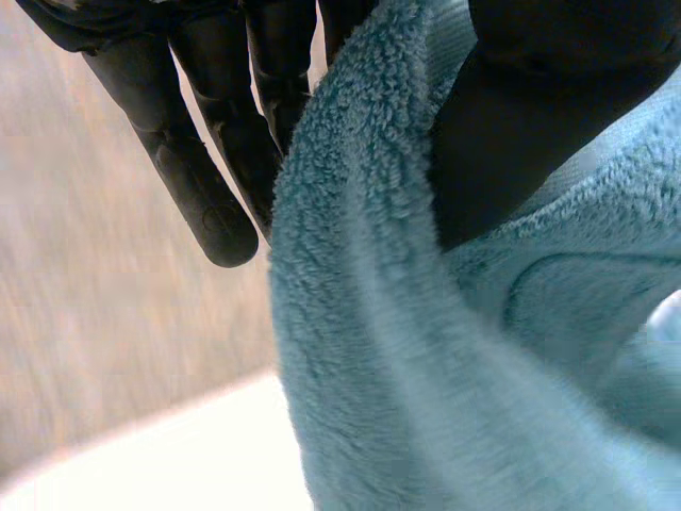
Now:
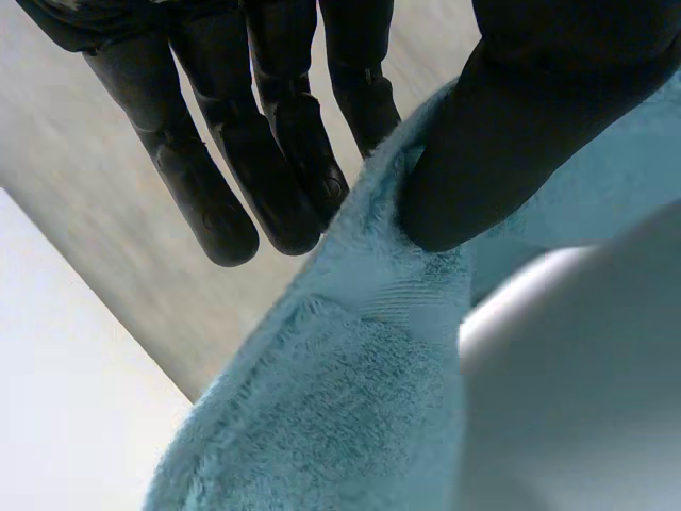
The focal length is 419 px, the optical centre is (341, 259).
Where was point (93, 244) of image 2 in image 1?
out of view
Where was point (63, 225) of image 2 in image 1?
out of view
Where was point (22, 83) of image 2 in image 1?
out of view
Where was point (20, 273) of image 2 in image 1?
out of view
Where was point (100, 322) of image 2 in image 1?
out of view
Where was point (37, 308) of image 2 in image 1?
out of view
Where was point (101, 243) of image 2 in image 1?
out of view
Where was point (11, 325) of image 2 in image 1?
out of view
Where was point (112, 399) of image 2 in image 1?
out of view
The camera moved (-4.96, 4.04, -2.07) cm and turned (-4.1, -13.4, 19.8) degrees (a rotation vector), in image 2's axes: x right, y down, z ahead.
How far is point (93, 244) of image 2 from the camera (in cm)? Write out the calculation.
Match in image 1: out of view, so can't triangulate
Estimated depth ≈ 61.1 cm
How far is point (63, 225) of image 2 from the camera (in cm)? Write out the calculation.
Match in image 1: out of view, so can't triangulate
Estimated depth ≈ 60.4 cm
